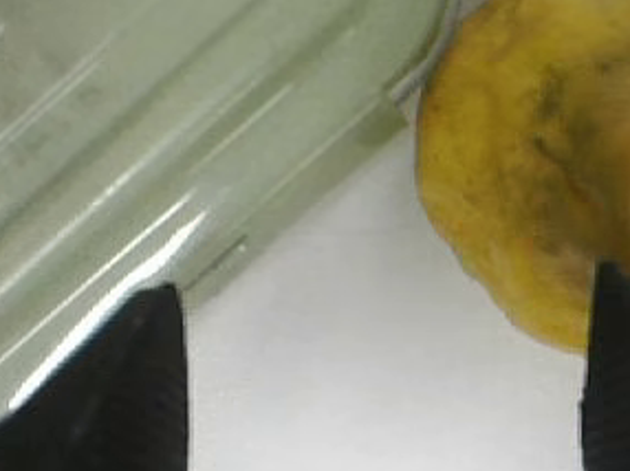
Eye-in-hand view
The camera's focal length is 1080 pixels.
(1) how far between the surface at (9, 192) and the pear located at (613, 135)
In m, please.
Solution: Taking depth into account, the surface at (9, 192) and the pear located at (613, 135) are 0.097 m apart.
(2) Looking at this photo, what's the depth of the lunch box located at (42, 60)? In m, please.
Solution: The lunch box located at (42, 60) appears at a camera distance of 0.182 m.
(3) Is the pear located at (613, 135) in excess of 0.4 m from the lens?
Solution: No
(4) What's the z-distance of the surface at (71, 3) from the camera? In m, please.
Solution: The picture puts the surface at (71, 3) at a depth of 0.182 m.
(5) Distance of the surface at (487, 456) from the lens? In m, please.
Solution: The z-distance from the camera to the surface at (487, 456) is 0.228 m.
